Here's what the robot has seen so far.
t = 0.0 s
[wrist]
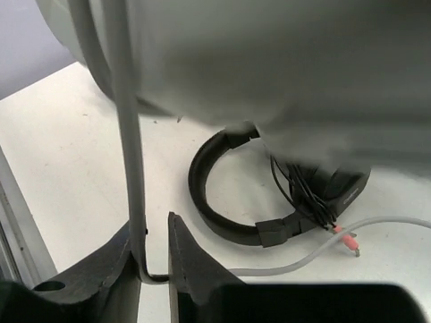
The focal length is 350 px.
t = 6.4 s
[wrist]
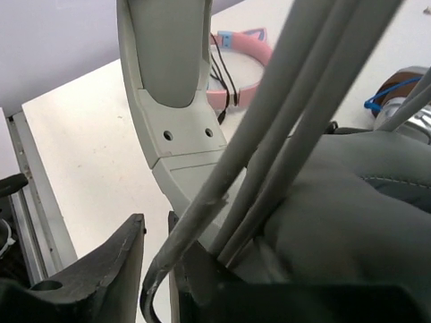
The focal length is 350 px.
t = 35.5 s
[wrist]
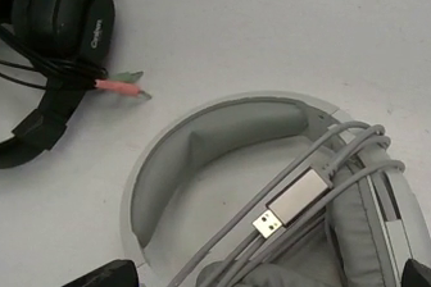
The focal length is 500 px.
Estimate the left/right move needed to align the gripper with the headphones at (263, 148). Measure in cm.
1.4 cm to the left

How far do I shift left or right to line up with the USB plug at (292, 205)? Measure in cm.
0.7 cm to the right

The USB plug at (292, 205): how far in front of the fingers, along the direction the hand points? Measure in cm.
approximately 9.4 cm

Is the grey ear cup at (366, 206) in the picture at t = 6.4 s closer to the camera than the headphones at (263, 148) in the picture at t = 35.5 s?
yes

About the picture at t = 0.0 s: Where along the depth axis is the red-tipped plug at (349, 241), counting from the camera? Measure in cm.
approximately 31.8 cm

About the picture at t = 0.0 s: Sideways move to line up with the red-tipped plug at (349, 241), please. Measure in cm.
17.0 cm to the right

